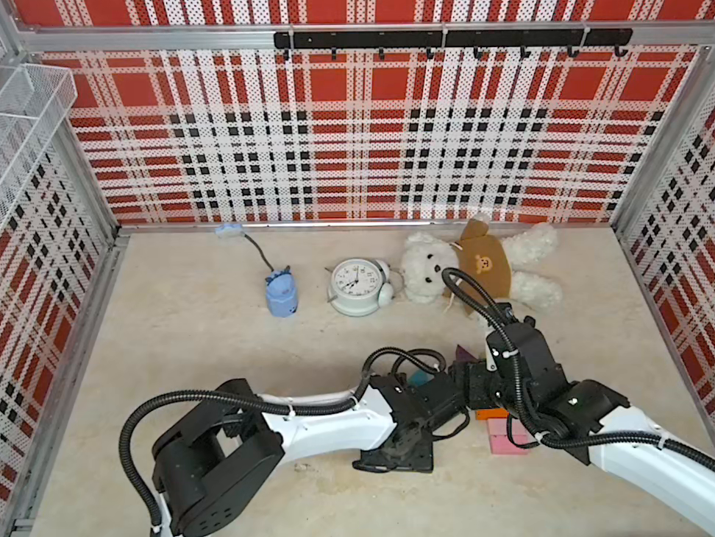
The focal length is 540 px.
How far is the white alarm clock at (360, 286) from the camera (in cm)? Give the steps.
Edges: (328, 286), (393, 286)
Real span ~ 13.0 cm
Apparent span = 393 - 328 = 65 px
Distance from the camera = focal length * real span / apparent span = 540 * 13.0 / 65 = 108.0 cm
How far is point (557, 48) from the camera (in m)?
0.95
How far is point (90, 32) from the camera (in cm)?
90.4
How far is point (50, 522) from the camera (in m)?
0.83
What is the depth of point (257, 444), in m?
0.48
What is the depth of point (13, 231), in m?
0.93
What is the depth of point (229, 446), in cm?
53.2
